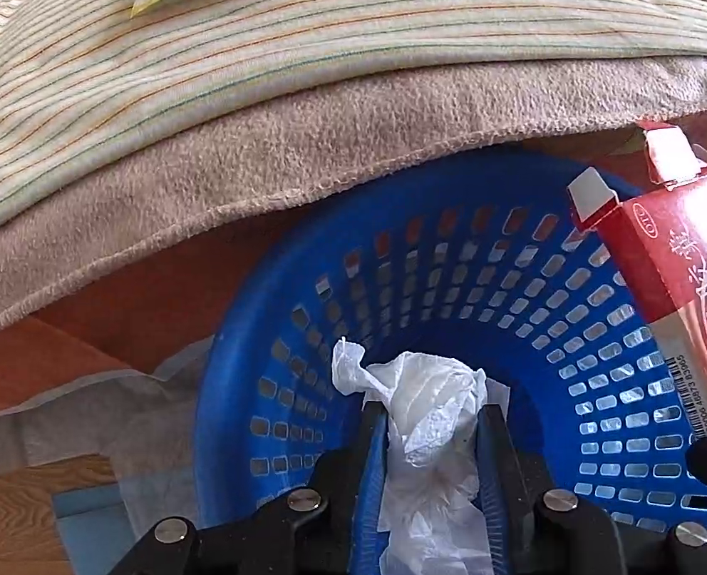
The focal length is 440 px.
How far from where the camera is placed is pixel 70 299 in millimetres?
156

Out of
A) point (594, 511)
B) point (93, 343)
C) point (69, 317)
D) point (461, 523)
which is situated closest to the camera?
point (594, 511)

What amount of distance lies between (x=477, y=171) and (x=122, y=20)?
6.50 inches

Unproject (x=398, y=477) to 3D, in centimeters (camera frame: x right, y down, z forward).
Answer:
(1.1, 5.0, 10.8)

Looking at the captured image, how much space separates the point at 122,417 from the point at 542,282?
39.0cm

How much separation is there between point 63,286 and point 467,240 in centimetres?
19.3

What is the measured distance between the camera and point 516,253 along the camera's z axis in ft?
0.788

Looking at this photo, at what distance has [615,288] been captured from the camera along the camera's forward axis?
215 mm

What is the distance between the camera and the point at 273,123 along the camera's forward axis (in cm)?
11.5

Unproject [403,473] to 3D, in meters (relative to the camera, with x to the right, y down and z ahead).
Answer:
(0.012, 0.049, 0.108)

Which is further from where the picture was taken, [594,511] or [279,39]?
[279,39]

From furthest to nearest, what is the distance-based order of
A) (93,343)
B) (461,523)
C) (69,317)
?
(93,343), (69,317), (461,523)

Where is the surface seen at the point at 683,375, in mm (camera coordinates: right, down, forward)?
(94, 25, 98)

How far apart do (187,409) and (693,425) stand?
1.272 ft

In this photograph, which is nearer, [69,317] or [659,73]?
[659,73]

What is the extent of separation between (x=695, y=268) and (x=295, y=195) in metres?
0.119

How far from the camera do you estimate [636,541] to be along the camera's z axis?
0.058 m

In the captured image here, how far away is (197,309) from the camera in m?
0.211

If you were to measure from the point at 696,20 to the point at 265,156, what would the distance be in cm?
22.5

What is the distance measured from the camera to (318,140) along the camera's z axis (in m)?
0.117

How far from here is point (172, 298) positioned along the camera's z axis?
192 millimetres

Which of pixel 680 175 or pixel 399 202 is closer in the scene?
pixel 680 175

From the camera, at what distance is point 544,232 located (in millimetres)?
214
